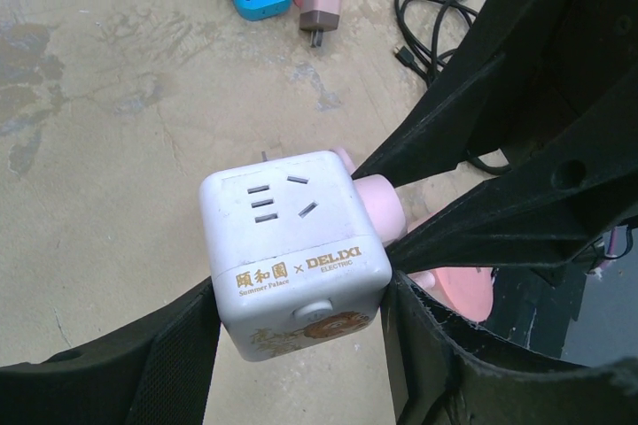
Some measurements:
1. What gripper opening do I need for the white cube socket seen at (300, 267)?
5.4 centimetres
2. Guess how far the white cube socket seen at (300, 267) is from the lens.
11.7 centimetres
